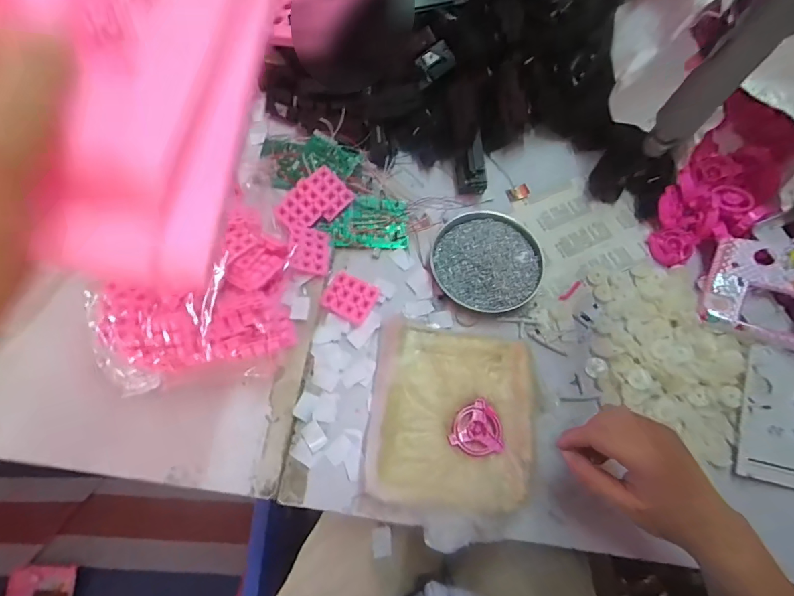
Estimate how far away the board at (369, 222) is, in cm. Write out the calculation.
Opposite edges: (319, 226), (407, 230)
Real size: about 11.6 cm
Apparent size = sqrt((407 - 319)^2 + (230 - 226)^2) = 88 px
Focal length: about 430 px
Depth = focal length * real size / apparent size = 430 * 11.6 / 88 = 56.7 cm
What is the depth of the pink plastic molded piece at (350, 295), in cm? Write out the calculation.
Opposite edges: (327, 283), (372, 310)
Real size: about 6.3 cm
Apparent size = sqrt((372 - 327)^2 + (310 - 283)^2) = 52 px
Depth = focal length * real size / apparent size = 430 * 6.3 / 52 = 52.1 cm
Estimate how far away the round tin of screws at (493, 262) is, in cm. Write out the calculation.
Opposite edges: (429, 263), (543, 263)
Real size: about 14.3 cm
Apparent size = 543 - 429 = 114 px
Depth = focal length * real size / apparent size = 430 * 14.3 / 114 = 53.9 cm
